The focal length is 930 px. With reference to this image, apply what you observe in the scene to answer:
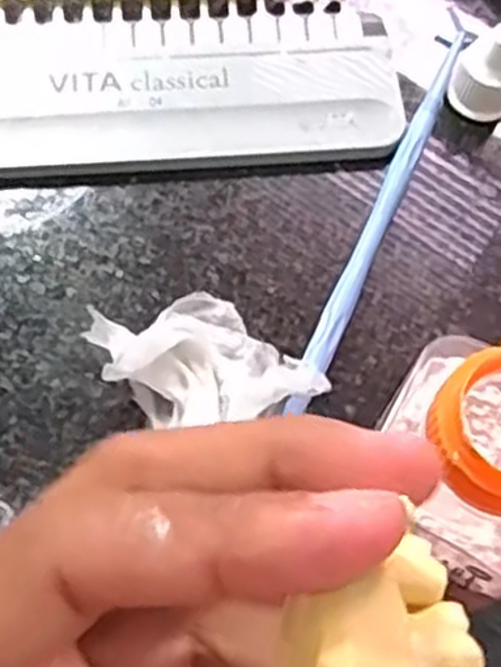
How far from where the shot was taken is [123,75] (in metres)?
0.261

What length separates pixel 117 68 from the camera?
0.863 feet

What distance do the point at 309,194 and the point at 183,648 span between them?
13.9cm

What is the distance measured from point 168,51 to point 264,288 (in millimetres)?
78

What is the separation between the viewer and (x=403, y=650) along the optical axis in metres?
0.121

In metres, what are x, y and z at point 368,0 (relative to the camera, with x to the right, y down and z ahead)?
(0.036, -0.101, 0.280)

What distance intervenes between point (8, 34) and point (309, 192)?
99 mm

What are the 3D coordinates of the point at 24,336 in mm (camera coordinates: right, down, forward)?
(-57, 1, 236)

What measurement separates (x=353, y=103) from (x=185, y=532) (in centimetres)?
17.4

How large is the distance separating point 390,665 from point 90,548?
41 mm

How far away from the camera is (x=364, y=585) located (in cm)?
12.3

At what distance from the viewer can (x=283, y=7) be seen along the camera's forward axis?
277 mm

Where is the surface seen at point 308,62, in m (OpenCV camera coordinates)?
(0.017, -0.079, 0.268)

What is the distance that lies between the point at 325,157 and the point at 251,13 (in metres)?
0.053

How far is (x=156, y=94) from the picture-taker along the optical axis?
26.0cm

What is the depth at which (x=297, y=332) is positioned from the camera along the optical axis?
0.792 feet

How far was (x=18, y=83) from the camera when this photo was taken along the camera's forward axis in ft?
0.848

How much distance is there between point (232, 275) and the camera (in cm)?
24.6
